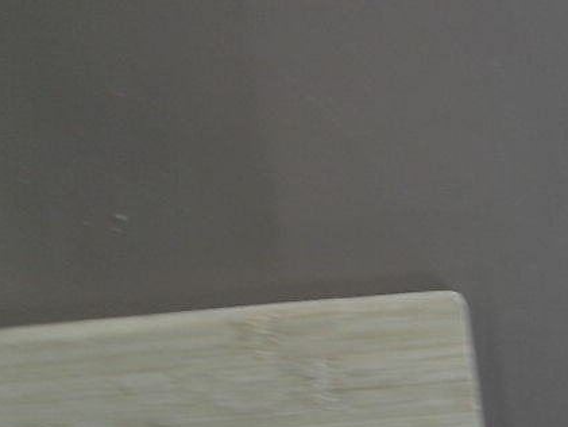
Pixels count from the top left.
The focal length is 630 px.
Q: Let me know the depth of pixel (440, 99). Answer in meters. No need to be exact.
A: 0.25
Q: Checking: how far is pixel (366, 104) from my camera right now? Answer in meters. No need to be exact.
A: 0.26
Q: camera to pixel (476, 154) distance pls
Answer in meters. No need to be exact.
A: 0.25
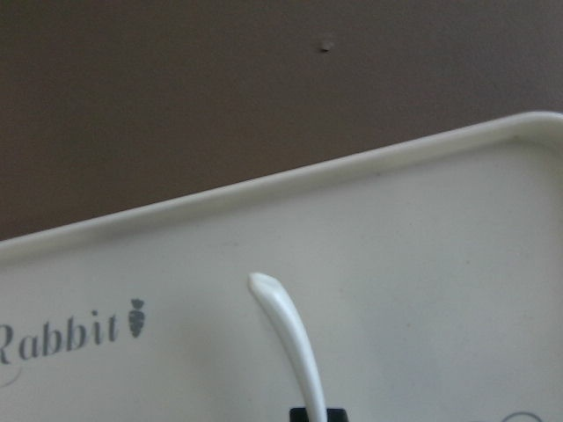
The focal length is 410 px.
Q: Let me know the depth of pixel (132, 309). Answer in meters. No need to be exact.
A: 0.15
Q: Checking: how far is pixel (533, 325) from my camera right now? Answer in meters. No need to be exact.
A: 0.15
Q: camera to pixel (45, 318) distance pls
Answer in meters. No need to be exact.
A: 0.16
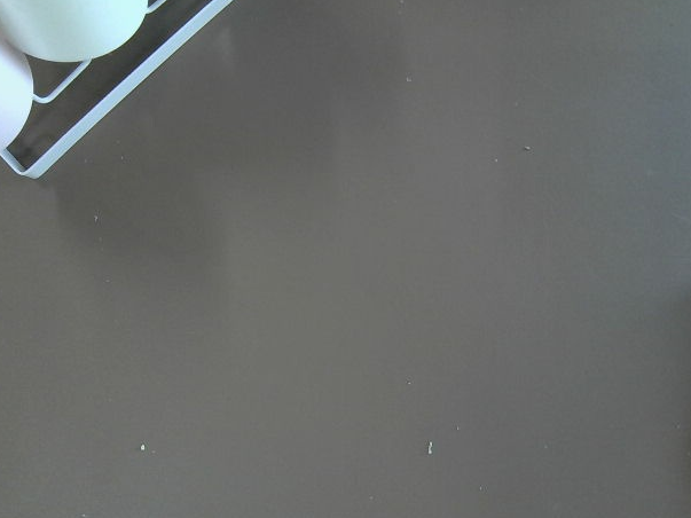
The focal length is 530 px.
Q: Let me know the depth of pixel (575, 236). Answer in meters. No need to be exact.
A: 0.35
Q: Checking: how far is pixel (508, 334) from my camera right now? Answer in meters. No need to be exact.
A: 0.35
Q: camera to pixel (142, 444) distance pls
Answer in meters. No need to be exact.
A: 0.35
